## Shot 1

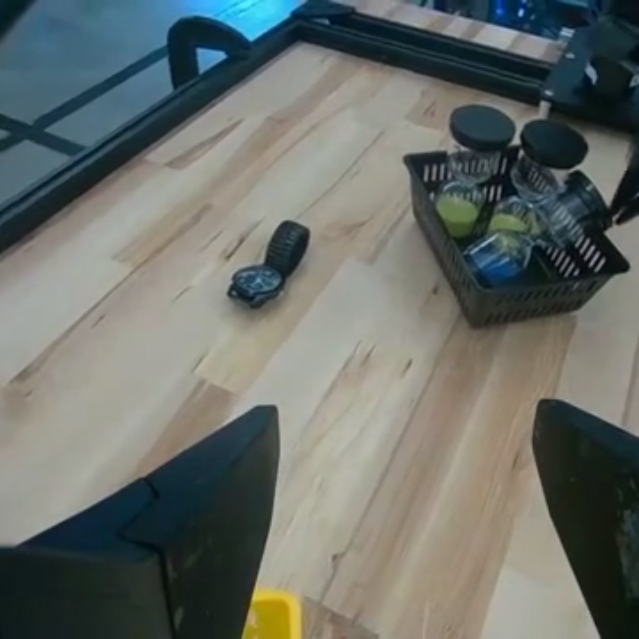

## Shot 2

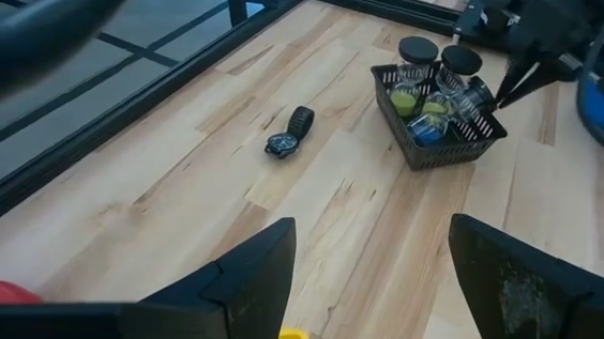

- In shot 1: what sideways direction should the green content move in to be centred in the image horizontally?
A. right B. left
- B
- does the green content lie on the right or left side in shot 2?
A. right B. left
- A
